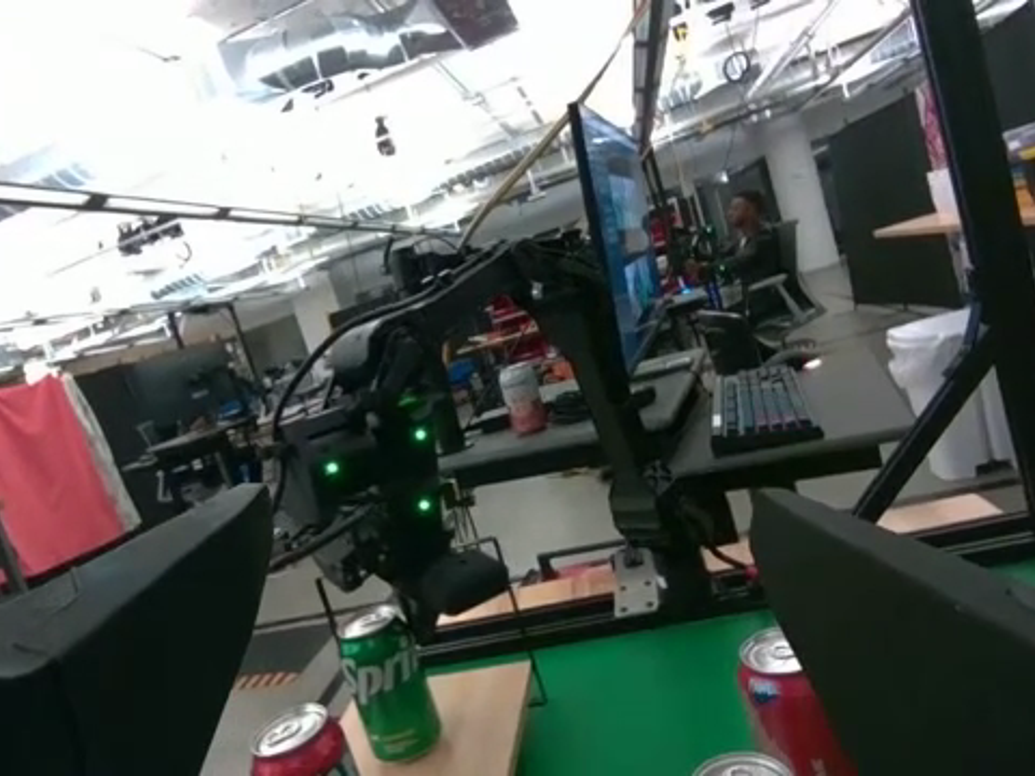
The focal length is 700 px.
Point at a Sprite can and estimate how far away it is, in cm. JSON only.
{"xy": [387, 680], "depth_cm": 58.5}
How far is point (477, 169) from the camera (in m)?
4.865
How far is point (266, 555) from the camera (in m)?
0.106
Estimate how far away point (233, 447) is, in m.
4.566
